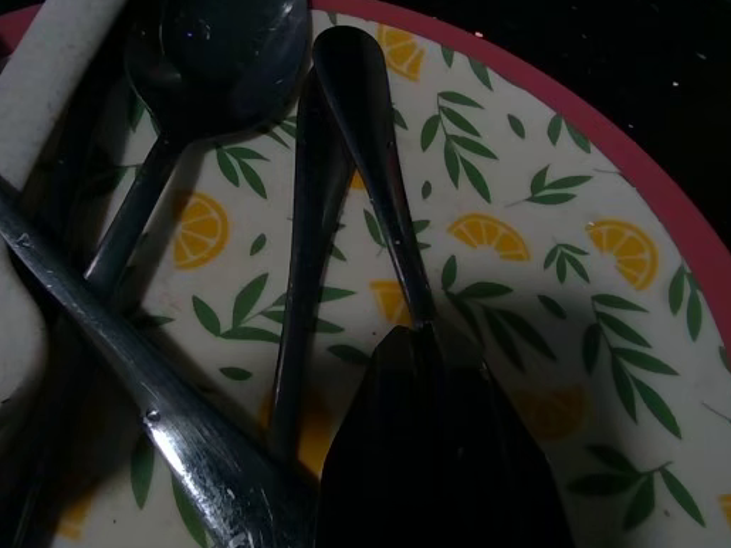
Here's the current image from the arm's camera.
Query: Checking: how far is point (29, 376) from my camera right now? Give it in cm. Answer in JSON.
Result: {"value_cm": 8.2}
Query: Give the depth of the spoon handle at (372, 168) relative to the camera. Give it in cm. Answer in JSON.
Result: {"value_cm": 13.2}
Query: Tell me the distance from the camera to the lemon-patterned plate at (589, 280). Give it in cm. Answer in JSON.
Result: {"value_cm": 13.7}
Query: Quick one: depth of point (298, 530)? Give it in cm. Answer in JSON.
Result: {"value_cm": 8.3}
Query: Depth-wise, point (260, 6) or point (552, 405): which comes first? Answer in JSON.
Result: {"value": "point (552, 405)"}
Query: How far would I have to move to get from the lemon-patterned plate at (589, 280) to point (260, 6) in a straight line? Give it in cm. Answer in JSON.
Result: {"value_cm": 10.7}
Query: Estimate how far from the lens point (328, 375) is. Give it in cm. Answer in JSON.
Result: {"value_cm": 11.2}
